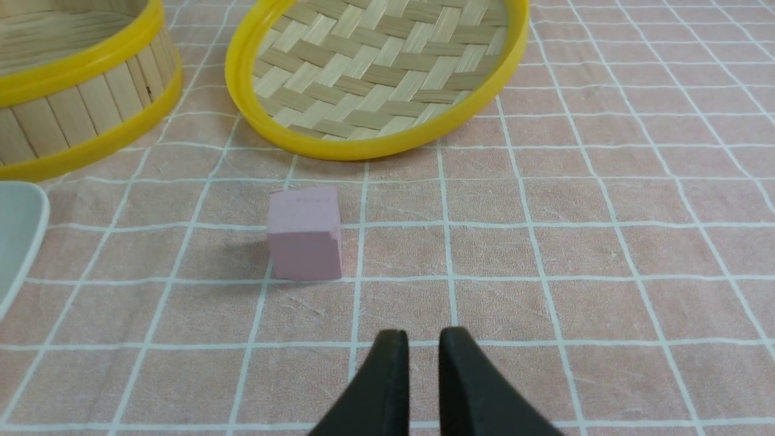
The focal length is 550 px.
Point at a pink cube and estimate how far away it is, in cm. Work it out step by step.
Position in the image: (305, 221)
Endpoints: (302, 188), (306, 280)
Size in the image = sqrt((306 - 302)^2 + (280 - 188)^2) = 92 px
Real size: about 4.7 cm
Depth = focal length * real size / size in the image = 550 * 4.7 / 92 = 28.1 cm
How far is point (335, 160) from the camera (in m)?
0.360
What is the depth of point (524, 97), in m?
0.418
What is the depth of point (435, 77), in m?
0.388
